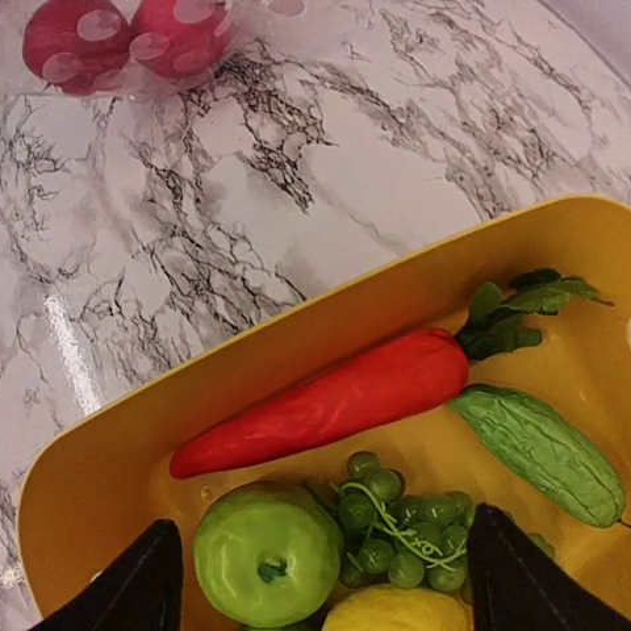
Q1. If a horizontal line sweeps down the photo from its top edge, which would it touch first, the red pepper near <410, 375> or the yellow-green fruit near <381, 607>?
A1. the red pepper

Q2. Suppose the yellow-green fruit near <381, 607> gets carried past the green bumpy vegetable near <521, 430> to its far side. Would it go left or right across the image?
A2. right

Q3. Would pushing the red pepper near <410, 375> to the right, as seen from the camera, move it toward the green bumpy vegetable near <521, 430>?
A3. yes

